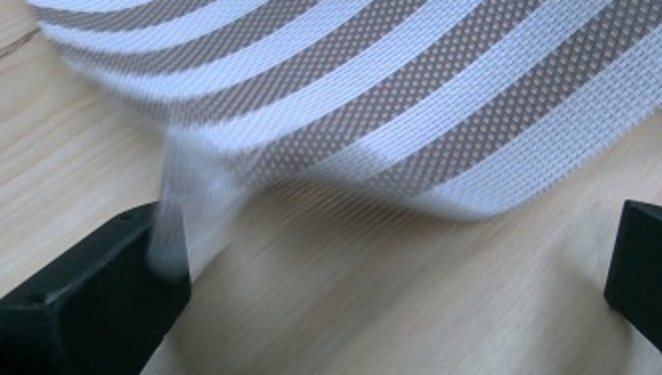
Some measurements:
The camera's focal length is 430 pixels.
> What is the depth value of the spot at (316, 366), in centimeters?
9.2 cm
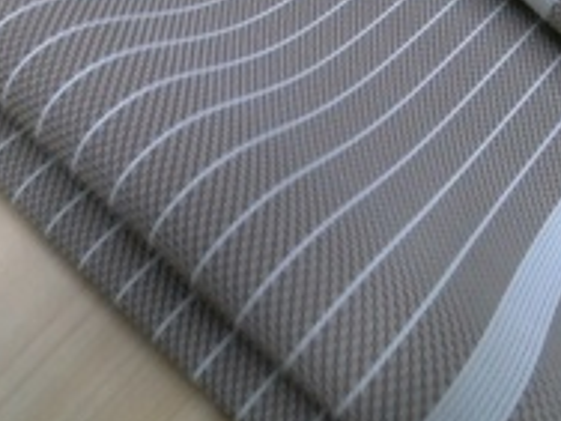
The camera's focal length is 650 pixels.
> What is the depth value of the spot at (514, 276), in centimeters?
16.3 cm
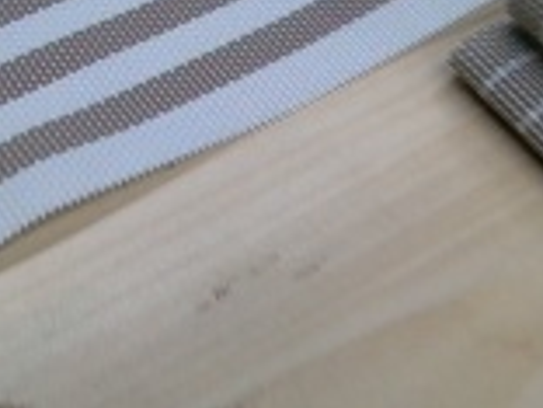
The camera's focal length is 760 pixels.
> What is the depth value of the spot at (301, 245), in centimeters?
16.3 cm
